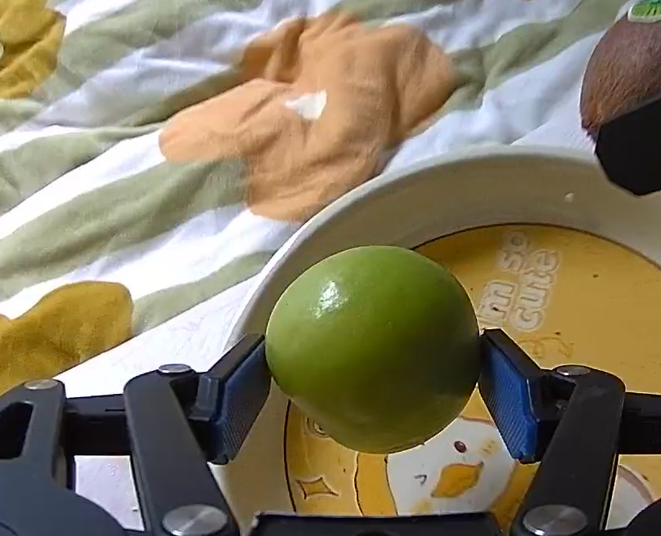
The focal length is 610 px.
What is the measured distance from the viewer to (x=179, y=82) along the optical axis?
613mm

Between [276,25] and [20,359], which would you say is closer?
[20,359]

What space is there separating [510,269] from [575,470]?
0.160m

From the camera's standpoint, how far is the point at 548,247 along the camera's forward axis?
0.227m

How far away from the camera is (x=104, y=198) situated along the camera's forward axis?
0.532 meters

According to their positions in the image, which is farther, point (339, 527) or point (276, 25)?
point (276, 25)

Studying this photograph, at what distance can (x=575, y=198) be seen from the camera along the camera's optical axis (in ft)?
0.724

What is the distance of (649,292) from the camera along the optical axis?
8.14 inches

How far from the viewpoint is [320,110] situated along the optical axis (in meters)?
0.553

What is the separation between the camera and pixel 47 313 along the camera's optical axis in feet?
1.615

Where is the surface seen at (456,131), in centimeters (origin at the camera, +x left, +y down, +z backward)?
(-11.2, -12.1, -52.3)

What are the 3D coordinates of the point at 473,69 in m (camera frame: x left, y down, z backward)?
(-0.136, -0.190, -0.554)

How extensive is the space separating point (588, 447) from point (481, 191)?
0.163m

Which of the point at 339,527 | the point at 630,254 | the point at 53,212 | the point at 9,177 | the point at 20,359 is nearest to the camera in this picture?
the point at 339,527

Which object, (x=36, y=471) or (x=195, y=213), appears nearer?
(x=36, y=471)

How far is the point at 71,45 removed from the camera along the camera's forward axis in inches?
24.97

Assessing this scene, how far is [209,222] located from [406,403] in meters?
0.407

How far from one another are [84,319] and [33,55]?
1.240 ft

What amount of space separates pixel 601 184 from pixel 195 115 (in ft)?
1.470

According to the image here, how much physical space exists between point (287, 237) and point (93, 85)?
32.2 centimetres

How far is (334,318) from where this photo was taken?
12.8 centimetres

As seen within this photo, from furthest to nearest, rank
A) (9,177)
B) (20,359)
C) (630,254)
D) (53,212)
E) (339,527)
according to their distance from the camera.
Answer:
(9,177) > (53,212) > (20,359) > (630,254) > (339,527)

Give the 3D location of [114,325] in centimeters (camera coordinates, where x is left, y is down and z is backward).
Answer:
(17.5, 4.9, -47.4)
